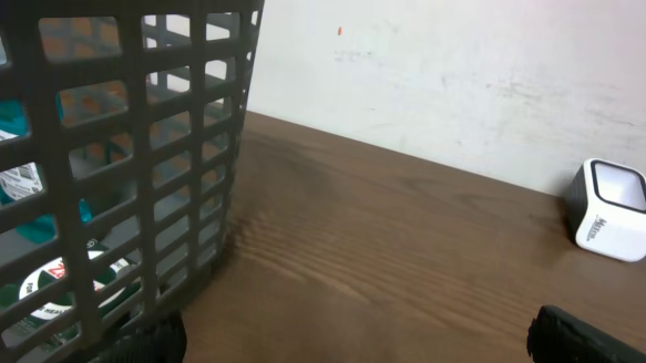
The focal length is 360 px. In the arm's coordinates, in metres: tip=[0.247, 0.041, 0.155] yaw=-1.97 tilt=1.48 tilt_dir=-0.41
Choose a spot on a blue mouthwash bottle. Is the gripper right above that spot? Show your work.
Blue mouthwash bottle: pixel (38, 231)
Where the gripper would land: below the image
Gap right in the image ≈ -0.219 m
Gap up in the image ≈ 0.153 m
Image right, in the arm's axes = (cos(yaw), sin(yaw)) = (cos(-1.97), sin(-1.97)) = (-0.389, -0.921)
Image up, in the arm's axes = (-sin(yaw), cos(yaw)) = (0.921, -0.389)
Move = gap right × image right + gap up × image up = -0.219 × (-0.389, -0.921) + 0.153 × (0.921, -0.389) = (0.226, 0.142) m
Goal = tip + move = (0.247, 0.041) + (0.226, 0.142) = (0.473, 0.183) m
Length of the move = √(0.226² + 0.142²) = 0.267 m
Lined up (within 0.02 m)? 0.267 ≥ 0.02, so no
